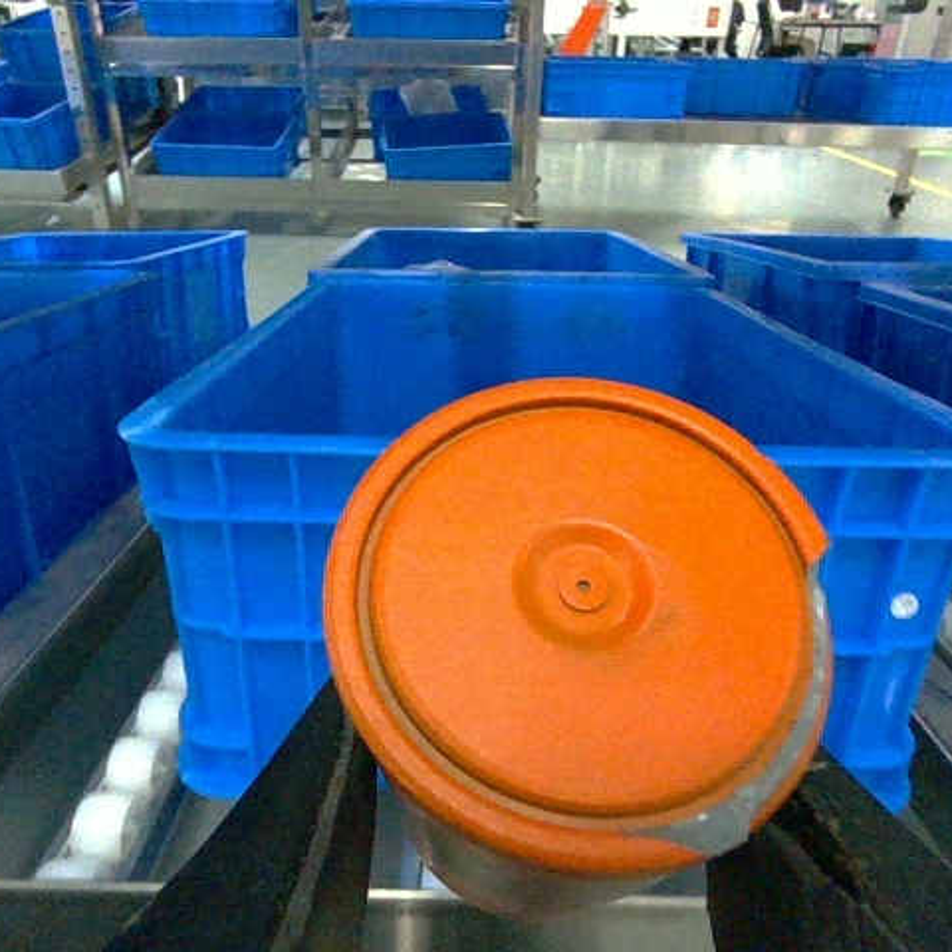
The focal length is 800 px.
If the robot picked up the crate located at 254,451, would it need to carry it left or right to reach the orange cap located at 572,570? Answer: Right
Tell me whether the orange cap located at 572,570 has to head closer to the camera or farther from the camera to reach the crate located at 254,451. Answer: Farther
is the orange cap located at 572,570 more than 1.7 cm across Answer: Yes
